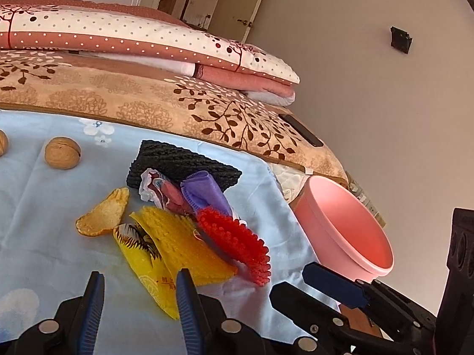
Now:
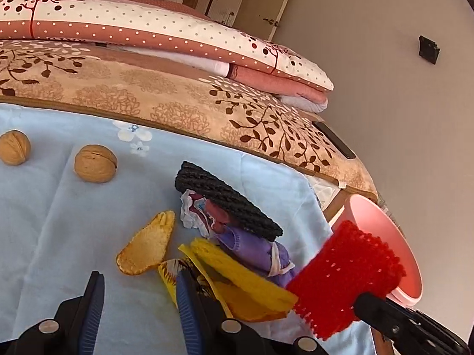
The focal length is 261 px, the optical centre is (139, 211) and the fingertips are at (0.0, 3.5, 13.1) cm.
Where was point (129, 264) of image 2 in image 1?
[86, 228]
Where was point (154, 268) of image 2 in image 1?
[109, 232]
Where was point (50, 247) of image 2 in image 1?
[23, 220]
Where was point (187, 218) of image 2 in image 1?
[144, 193]
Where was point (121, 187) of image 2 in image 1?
[84, 172]
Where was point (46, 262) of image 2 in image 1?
[20, 231]
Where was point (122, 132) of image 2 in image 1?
[88, 128]
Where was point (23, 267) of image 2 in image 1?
[0, 236]
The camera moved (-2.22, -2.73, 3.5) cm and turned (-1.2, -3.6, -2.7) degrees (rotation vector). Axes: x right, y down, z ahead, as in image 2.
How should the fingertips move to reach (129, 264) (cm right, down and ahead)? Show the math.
Match in image 1: (86, 228)
Lens distortion: small
With the camera's turn undone = (86, 228) rotated by (1.2, 3.6, 2.7) degrees = (102, 220)
Shift in y = 220 - 264 = -44 px
Pixels from centre = 220 - 211 = 9 px
Depth = (focal length * move down - pixels from centre * move ahead) / shift = (261 * (-2.73) - 9 * 3.5) / (-44) = (-712.53 - 31.5) / (-44) = -744.03 / (-44) = 16.9 cm
Right of the camera = (x - centre x) * depth / focal length = (129 - 139) * 16.9 / 261 = -0.6 cm
Down from the camera = (y - centre y) * depth / focal length = (264 - 211) * 16.9 / 261 = 3.4 cm
Offset = (right, down, depth) - fingertips = (-0.6, 3.4, 16.9) - (0.0, 3.5, 13.1) = (-0.6, -0.1, 3.8) cm
Would closing now pinch that exact spot? no
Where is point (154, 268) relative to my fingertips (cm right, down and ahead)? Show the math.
Match in image 1: (109, 232)
Lens distortion: small
With the camera's turn undone = (109, 232) rotated by (1.2, 3.6, 2.7) degrees = (125, 225)
Shift in y = 225 - 268 = -43 px
Pixels from centre = 225 - 211 = 14 px
Depth = (focal length * move down - pixels from centre * move ahead) / shift = (261 * (-2.73) - 14 * 3.5) / (-43) = (-712.53 - 49) / (-43) = -761.53 / (-43) = 17.7 cm
Right of the camera = (x - centre x) * depth / focal length = (154 - 139) * 17.7 / 261 = 1.0 cm
Down from the camera = (y - centre y) * depth / focal length = (268 - 211) * 17.7 / 261 = 3.9 cm
Offset = (right, down, depth) - fingertips = (1.0, 3.9, 17.7) - (0.0, 3.5, 13.1) = (1.0, 0.4, 4.6) cm
Would closing now pinch that exact spot? no
